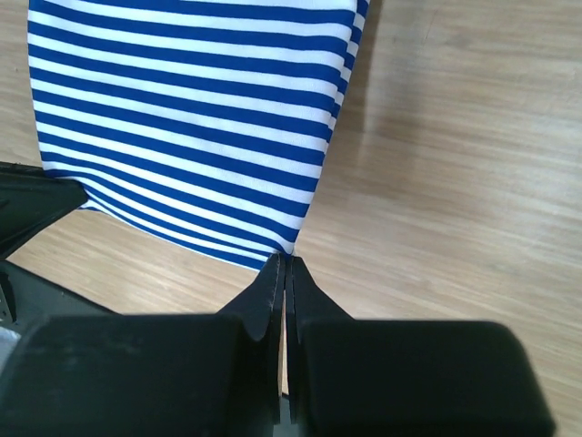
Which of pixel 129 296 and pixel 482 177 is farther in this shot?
pixel 129 296

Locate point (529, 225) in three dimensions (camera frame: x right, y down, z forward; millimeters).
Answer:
(104, 3, 154)

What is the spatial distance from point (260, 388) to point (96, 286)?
12.15 inches

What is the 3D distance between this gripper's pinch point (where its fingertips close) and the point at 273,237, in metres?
0.011

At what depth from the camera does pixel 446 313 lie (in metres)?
0.188

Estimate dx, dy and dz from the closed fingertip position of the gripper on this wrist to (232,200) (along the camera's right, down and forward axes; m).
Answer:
(-0.023, -0.025, 0.003)

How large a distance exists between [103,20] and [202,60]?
2.13 inches

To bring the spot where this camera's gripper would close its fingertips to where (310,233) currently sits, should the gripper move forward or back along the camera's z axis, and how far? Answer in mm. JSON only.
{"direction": "forward", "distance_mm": 53}

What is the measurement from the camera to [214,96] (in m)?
0.148

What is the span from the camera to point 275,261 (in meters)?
0.128

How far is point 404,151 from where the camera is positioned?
164 mm

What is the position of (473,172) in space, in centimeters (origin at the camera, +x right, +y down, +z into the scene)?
(8.0, -2.0, 15.6)

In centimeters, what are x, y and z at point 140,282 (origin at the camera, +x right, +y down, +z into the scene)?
(-12.3, 5.2, 28.7)

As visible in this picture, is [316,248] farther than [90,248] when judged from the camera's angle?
No

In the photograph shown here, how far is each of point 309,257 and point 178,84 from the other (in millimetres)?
115

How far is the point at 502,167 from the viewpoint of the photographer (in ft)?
0.492

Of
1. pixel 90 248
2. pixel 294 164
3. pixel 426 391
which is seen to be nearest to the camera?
pixel 426 391

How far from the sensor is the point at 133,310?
1.008 ft

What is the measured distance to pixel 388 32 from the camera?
147mm

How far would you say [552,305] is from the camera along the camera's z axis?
164 mm

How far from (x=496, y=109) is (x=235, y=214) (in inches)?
4.54

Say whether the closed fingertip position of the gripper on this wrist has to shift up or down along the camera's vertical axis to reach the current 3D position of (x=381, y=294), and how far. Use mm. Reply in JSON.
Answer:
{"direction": "down", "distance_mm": 25}

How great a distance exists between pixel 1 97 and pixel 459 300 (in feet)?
1.125

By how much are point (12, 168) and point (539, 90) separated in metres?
0.239

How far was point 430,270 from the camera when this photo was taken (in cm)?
18.2

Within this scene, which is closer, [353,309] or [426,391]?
[426,391]

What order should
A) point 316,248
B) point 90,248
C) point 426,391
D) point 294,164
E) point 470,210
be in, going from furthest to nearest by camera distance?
point 90,248, point 316,248, point 470,210, point 294,164, point 426,391
